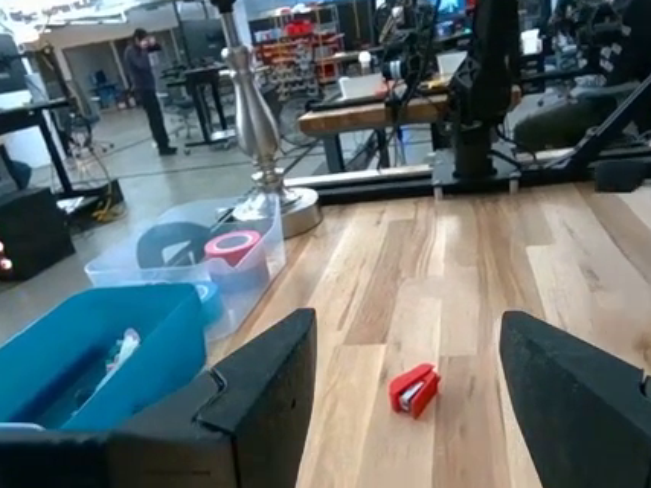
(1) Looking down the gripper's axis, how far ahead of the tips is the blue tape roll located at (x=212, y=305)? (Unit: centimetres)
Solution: Something like 32.2 centimetres.
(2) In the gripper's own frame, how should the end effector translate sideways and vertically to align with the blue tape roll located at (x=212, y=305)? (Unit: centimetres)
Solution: You'd move 15.6 centimetres left and 14.5 centimetres down.
